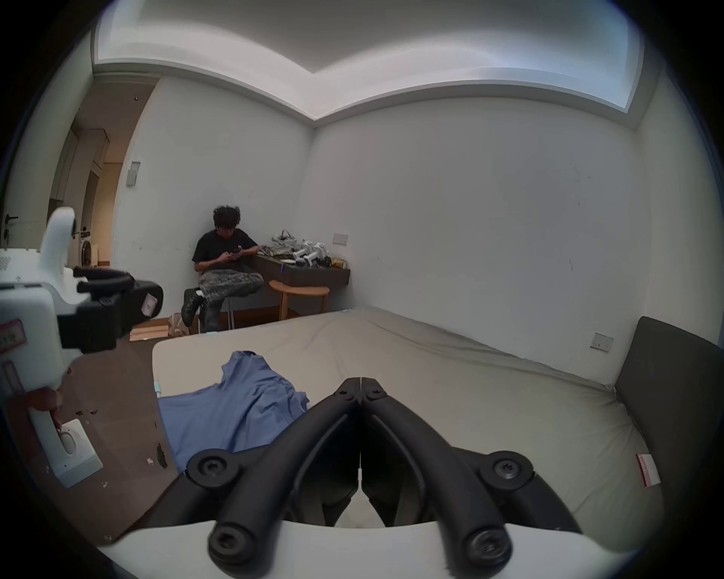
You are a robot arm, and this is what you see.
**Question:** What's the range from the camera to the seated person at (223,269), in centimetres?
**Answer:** 140.3 centimetres from the camera.

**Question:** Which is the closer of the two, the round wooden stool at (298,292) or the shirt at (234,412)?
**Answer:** The shirt is nearer the lens.

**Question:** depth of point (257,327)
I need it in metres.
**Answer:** Around 0.960 metres.

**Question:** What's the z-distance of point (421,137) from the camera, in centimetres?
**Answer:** I'd estimate 138.5 centimetres.

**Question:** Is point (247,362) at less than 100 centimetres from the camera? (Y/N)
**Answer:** Y

